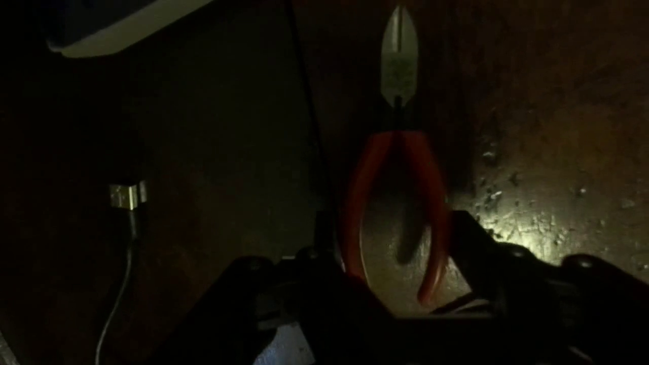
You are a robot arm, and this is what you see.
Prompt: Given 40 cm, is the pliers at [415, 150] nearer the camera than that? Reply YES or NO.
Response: YES

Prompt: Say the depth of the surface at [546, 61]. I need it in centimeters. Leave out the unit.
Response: 15.0

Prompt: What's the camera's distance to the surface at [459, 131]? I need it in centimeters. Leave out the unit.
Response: 16.1

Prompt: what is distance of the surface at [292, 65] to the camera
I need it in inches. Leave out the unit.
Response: 6.3

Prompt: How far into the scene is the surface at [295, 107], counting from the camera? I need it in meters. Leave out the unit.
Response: 0.165

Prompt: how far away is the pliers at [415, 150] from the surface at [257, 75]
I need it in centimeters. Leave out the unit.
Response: 7.5

